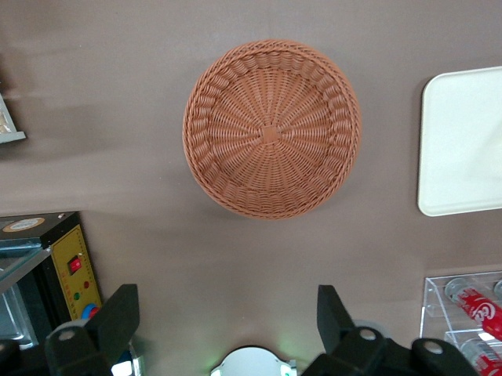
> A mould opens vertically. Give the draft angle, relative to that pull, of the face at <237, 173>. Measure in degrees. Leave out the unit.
89
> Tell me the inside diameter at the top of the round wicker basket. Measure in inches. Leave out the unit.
10.8
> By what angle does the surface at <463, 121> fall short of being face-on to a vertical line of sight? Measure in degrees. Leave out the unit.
0
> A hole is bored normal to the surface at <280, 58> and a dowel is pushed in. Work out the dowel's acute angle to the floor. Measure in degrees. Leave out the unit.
27
